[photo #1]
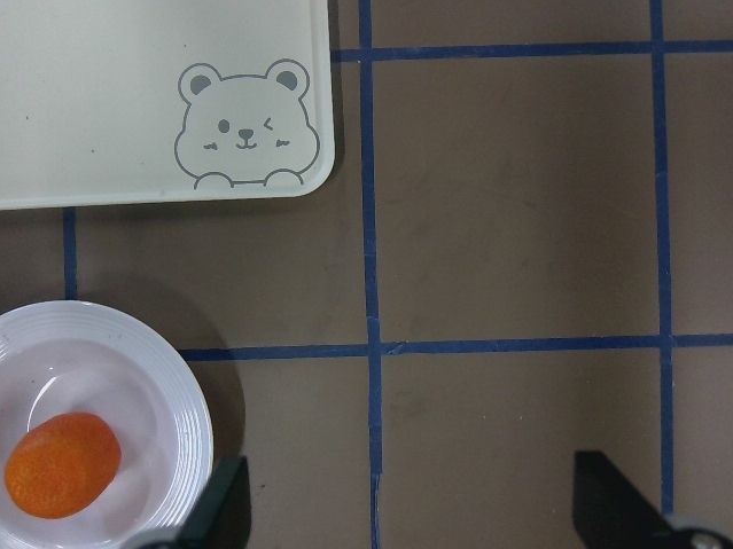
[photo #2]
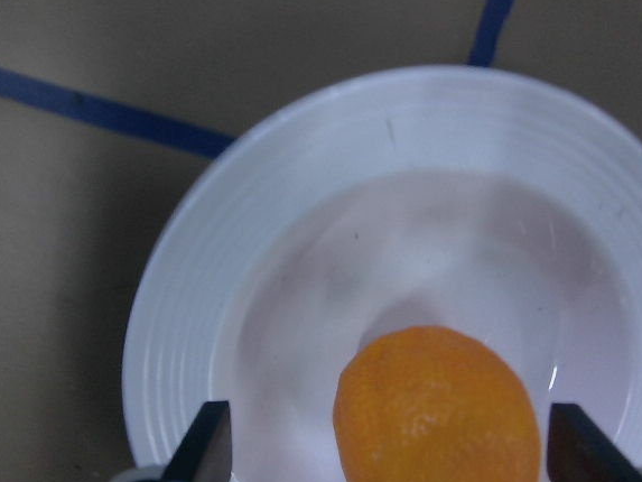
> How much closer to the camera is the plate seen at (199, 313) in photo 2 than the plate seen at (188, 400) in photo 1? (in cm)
22.3 cm.
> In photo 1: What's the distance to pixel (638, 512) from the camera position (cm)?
11.4 cm.
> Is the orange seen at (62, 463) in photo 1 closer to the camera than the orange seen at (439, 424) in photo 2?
Nope.
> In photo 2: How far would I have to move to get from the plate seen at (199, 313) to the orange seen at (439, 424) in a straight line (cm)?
9.0 cm.
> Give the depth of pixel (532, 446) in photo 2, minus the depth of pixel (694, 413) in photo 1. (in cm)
-27.0 cm.
